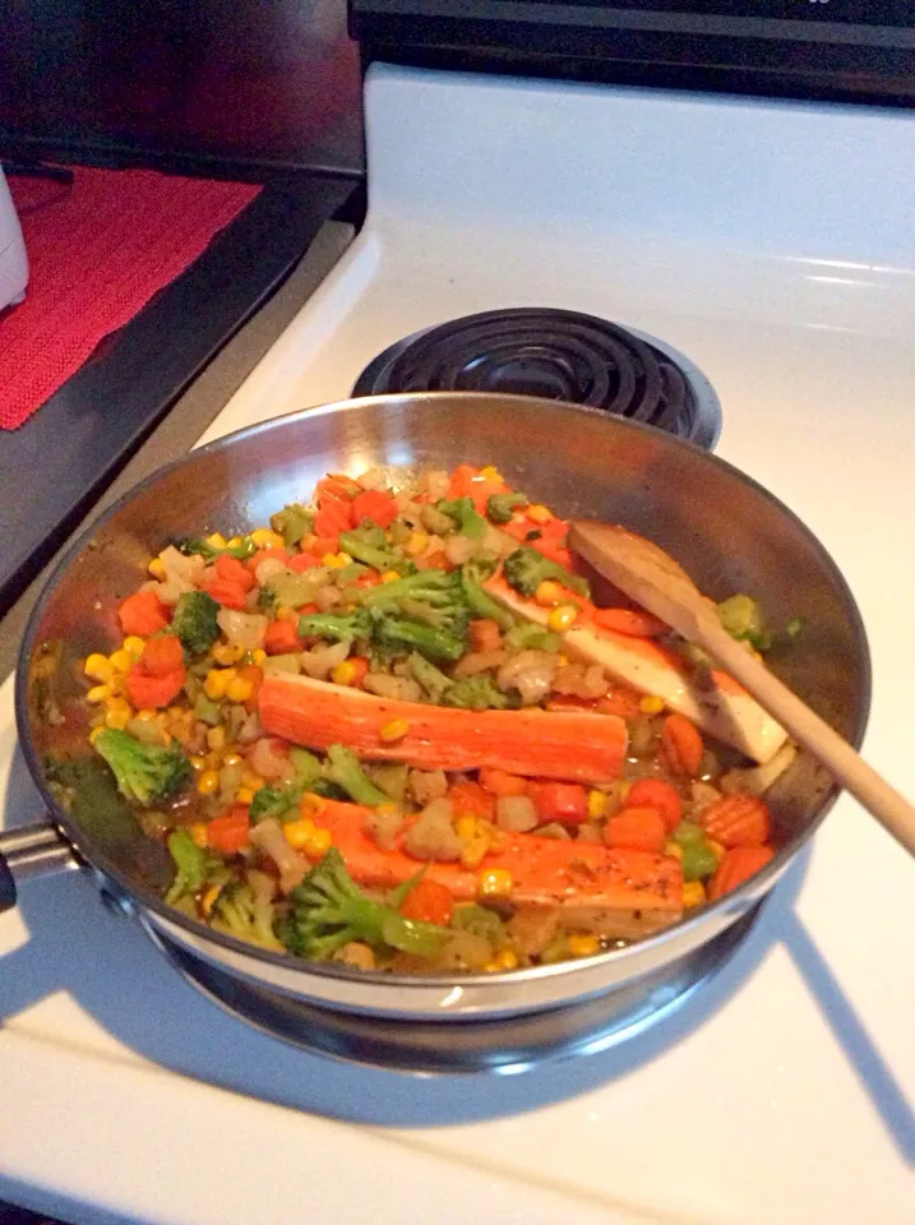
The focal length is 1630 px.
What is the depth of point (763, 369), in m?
0.777
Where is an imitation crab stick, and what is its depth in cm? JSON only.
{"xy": [534, 874], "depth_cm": 55.7}
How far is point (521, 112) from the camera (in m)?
0.828
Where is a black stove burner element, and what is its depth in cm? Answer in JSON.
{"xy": [554, 366], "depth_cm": 77.6}
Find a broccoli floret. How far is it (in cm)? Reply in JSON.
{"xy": [349, 918], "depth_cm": 53.7}
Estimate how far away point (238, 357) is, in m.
0.775
